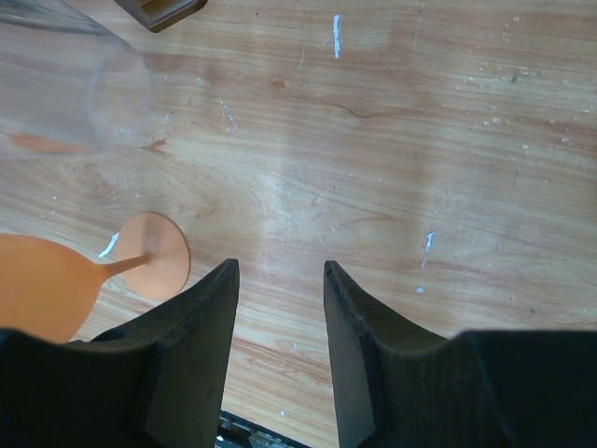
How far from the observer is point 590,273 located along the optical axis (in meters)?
0.204

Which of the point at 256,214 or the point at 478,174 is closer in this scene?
the point at 478,174

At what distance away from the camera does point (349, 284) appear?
114 mm

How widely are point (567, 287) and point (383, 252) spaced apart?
0.348 ft

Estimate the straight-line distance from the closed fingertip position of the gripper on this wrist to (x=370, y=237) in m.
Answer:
0.108

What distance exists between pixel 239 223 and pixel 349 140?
10.0 centimetres

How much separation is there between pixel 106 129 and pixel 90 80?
0.139 ft

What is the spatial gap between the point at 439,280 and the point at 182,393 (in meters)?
0.194

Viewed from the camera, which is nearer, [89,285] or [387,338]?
[387,338]

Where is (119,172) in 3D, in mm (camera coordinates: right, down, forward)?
(-147, -41, 301)

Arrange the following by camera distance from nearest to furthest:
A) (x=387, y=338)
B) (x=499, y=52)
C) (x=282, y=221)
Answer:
(x=387, y=338)
(x=499, y=52)
(x=282, y=221)

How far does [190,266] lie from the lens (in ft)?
0.956

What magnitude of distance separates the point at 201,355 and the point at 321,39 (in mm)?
212

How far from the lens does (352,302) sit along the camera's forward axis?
0.320ft

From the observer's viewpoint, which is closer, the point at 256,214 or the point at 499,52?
the point at 499,52

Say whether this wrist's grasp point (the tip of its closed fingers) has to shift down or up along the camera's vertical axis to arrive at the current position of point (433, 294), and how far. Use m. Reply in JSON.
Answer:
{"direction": "down", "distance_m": 0.027}

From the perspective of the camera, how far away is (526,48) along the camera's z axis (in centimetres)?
19.8

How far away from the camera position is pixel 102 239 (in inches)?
12.52

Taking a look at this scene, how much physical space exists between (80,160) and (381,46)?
10.35 inches

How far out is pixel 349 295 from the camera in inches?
4.07

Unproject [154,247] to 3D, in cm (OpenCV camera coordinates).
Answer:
(-11.7, 2.2, 30.0)

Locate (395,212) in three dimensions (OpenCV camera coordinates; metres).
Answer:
(0.065, -0.006, 0.234)

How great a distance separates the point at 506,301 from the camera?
0.220 m

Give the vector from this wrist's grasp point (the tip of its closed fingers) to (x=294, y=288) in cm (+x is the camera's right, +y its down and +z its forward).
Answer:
(0.5, 2.9, 11.5)

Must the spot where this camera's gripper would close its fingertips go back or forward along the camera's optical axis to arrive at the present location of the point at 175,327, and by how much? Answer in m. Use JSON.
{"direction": "back", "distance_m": 0.069}

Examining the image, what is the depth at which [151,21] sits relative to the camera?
0.868 feet

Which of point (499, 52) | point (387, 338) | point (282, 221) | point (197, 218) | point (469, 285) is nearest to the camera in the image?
point (387, 338)
